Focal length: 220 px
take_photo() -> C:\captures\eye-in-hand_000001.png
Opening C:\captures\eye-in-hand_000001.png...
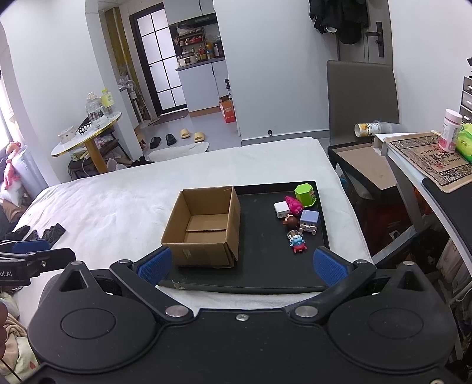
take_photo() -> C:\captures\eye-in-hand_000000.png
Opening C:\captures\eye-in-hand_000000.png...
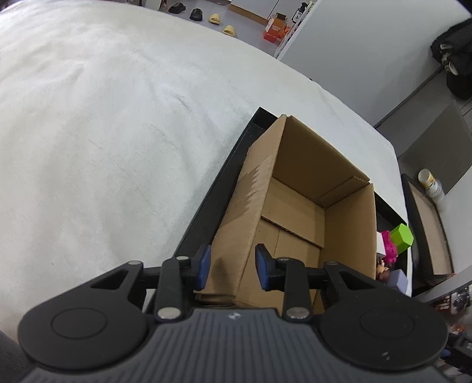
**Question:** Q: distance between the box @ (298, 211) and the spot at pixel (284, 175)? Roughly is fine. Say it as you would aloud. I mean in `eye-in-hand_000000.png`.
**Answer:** Five centimetres

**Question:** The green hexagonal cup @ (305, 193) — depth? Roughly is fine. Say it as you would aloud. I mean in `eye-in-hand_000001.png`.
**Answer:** Fifty-eight centimetres

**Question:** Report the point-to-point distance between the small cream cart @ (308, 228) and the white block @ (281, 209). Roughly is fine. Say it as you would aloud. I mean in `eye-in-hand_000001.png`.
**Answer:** Ten centimetres

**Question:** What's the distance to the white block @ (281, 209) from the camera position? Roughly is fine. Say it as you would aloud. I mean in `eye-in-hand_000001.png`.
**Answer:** Fifty-nine centimetres

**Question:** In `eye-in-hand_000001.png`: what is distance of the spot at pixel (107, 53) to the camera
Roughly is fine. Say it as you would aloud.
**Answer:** One hundred fifty-two centimetres

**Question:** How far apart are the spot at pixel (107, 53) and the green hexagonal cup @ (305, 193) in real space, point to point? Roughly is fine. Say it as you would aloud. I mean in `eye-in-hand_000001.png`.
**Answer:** Two hundred twenty-five centimetres

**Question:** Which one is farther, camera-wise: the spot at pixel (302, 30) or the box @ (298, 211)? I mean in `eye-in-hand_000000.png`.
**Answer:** The spot at pixel (302, 30)

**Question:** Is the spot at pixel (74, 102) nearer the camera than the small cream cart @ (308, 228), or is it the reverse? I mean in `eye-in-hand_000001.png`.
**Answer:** The small cream cart @ (308, 228)

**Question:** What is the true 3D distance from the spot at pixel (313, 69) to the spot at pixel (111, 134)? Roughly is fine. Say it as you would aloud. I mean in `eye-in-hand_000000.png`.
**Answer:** One hundred fifty-two centimetres

